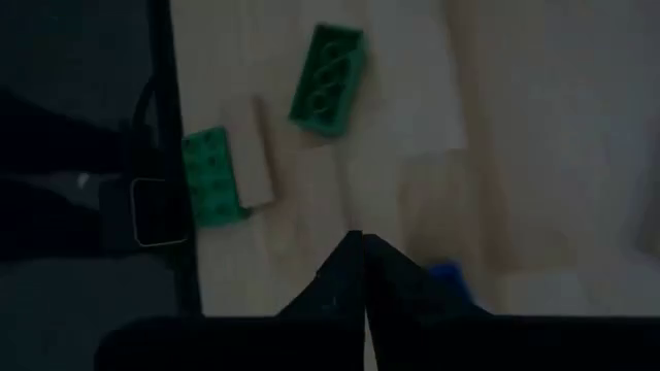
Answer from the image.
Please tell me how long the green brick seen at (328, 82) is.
roughly 6.6 cm

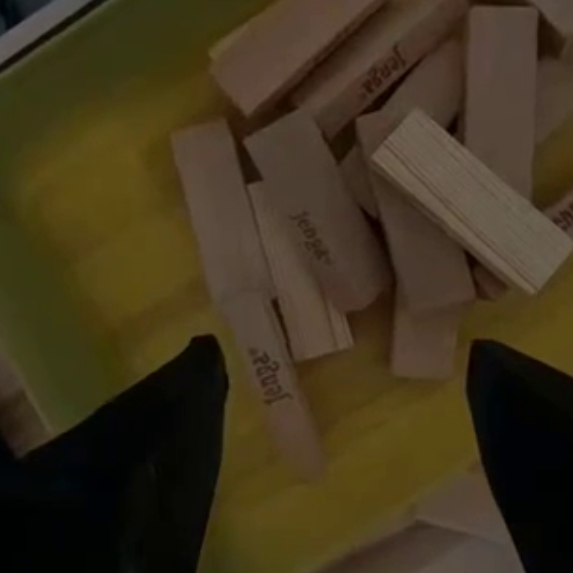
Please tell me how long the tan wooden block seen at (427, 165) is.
roughly 7.1 cm

